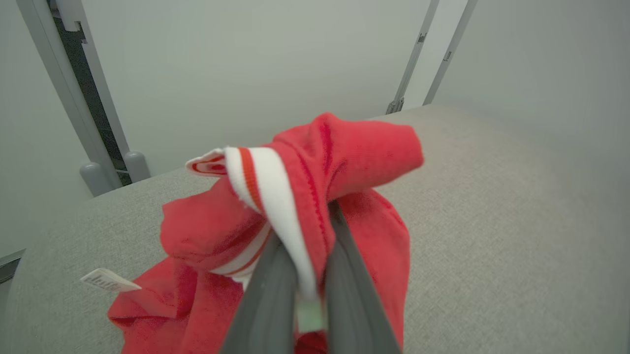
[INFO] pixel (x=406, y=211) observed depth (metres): 0.318
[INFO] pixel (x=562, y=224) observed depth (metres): 0.368
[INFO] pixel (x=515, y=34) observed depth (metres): 0.696
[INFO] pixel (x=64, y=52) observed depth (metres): 0.364
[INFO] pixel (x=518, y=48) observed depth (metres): 0.703
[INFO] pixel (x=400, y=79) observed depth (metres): 1.022
